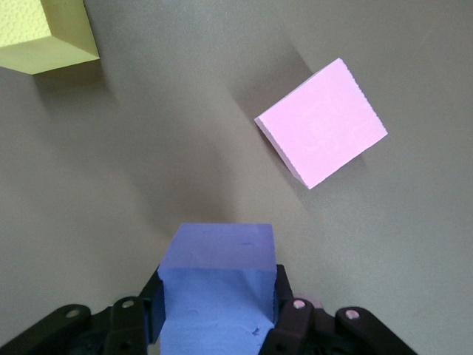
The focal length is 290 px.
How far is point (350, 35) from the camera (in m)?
0.230
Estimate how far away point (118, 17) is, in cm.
23.0
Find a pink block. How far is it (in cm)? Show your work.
Pixel: (326, 122)
Edges: (280, 154), (363, 95)
Size in pixels = sqrt((363 - 280)**2 + (154 - 95)**2) = 102 px
Actual size ~ 6.5 cm
Depth = focal length * actual size / size in pixels = 290 * 6.5 / 102 = 18.5 cm
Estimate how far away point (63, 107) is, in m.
0.242
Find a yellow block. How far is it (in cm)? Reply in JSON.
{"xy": [46, 35], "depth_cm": 17.5}
